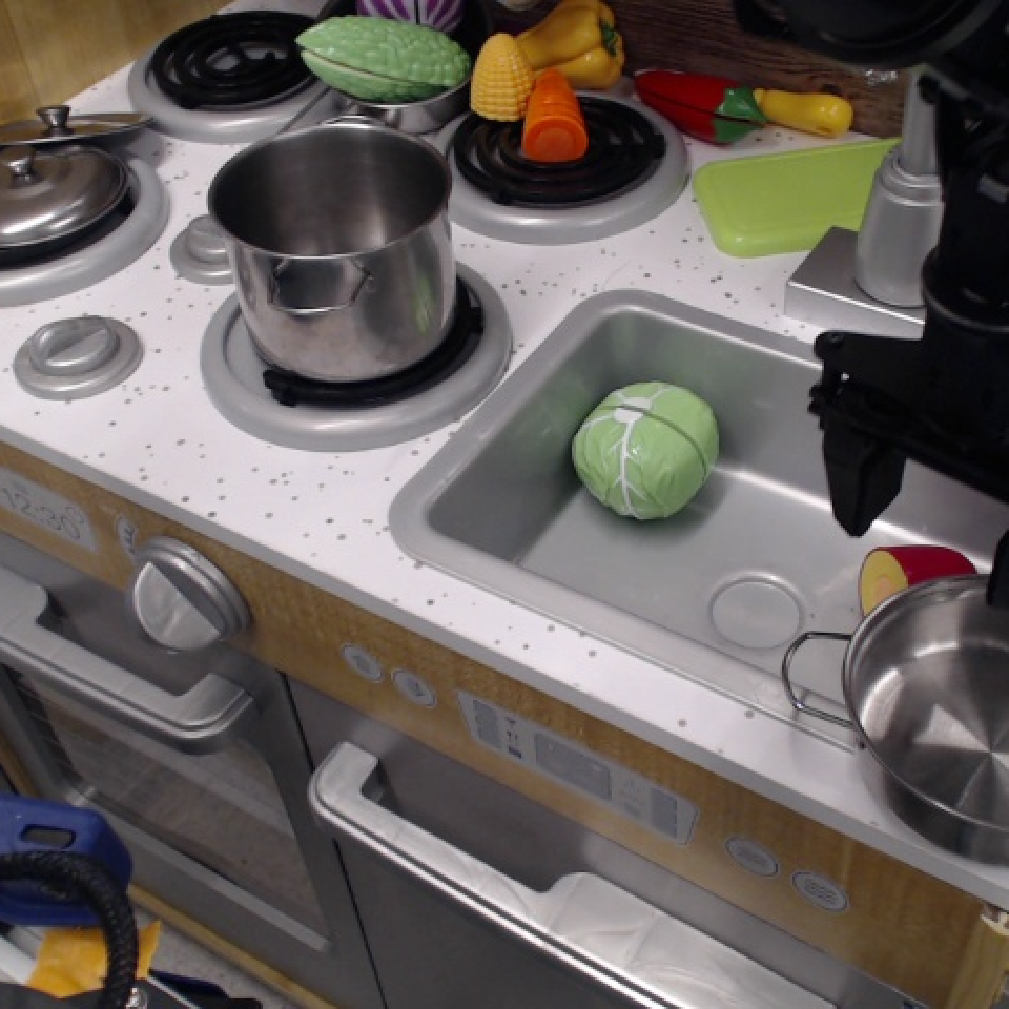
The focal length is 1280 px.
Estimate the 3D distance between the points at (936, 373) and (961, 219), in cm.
5.0
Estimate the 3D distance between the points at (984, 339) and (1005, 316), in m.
0.008
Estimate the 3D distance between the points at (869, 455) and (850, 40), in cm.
18.8
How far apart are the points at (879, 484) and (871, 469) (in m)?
0.02
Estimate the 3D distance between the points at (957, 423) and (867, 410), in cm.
3.4
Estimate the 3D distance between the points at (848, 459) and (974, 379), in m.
0.06
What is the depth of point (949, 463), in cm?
38.4
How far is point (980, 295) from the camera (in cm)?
32.9
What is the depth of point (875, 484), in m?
0.41
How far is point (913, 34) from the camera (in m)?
0.22
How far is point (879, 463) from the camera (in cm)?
40.8
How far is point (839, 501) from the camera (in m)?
0.41
